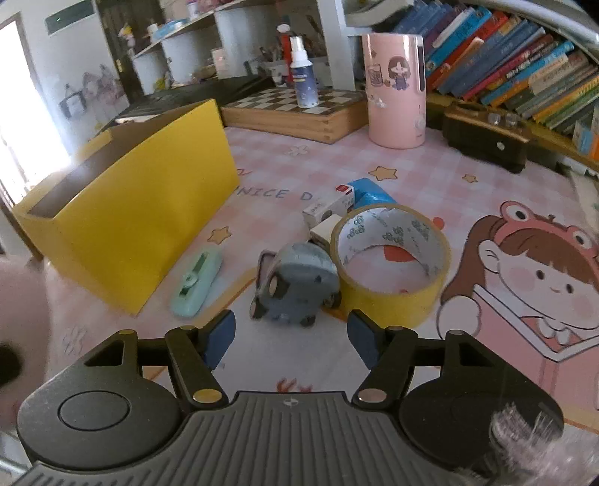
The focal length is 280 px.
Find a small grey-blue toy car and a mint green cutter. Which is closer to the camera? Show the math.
Small grey-blue toy car: pixel (296, 286), depth ≈ 15.8 cm
Mint green cutter: pixel (197, 282), depth ≈ 22.6 cm
Comparison: 15.8 < 22.6
Closer: small grey-blue toy car
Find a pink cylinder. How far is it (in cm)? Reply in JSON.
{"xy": [397, 89], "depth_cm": 29.8}
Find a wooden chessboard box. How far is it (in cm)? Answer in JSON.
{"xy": [296, 111], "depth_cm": 40.6}
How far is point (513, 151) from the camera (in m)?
0.265
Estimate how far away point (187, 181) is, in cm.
27.1
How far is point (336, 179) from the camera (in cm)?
32.7
